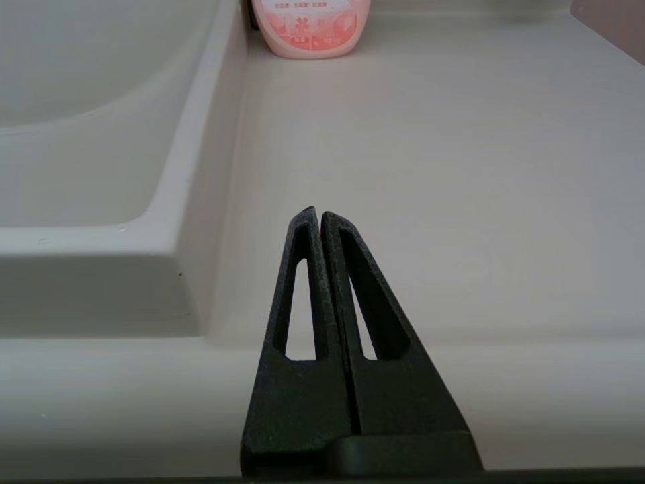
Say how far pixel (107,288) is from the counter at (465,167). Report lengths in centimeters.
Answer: Close to 23.2cm.
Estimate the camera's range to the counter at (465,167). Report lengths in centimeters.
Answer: 29.7cm.
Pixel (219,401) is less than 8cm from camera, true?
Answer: Nope.
